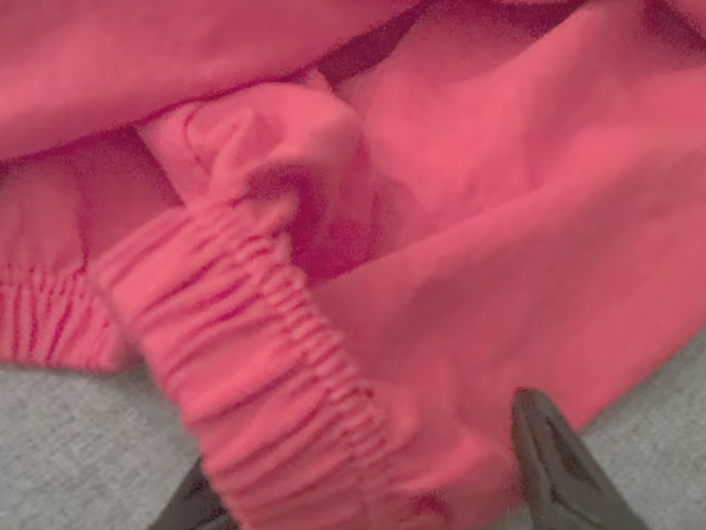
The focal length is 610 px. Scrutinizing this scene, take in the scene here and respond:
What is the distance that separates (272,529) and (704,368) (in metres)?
0.10

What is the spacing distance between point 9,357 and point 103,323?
1.8cm

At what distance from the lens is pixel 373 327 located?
10.5cm

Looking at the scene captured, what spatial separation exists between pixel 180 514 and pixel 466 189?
0.274ft

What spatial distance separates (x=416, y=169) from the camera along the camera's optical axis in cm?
13.3

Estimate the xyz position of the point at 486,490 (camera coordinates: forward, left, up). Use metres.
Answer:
(0.090, -0.021, -0.035)

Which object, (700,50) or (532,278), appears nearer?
(532,278)

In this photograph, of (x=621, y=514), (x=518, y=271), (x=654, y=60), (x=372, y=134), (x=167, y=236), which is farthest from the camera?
(x=654, y=60)

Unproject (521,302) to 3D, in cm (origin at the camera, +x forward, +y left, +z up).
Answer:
(11.6, -3.3, -0.7)

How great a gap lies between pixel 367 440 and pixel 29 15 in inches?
3.84

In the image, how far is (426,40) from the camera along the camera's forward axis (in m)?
0.16

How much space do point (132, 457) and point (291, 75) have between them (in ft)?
0.29

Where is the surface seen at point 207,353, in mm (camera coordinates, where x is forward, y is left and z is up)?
(85, 20, -12)

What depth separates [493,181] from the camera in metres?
0.13

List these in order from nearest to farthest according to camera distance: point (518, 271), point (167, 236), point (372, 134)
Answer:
point (167, 236), point (518, 271), point (372, 134)

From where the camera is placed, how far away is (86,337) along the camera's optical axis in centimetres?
11.4

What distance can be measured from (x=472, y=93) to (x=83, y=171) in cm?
8.6

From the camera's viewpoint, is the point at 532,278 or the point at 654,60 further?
the point at 654,60

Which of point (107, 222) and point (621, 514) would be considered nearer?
point (621, 514)

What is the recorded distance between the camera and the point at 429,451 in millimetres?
87

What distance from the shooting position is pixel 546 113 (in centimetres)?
14.2

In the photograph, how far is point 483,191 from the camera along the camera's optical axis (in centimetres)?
12.9

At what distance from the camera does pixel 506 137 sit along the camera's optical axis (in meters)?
0.14
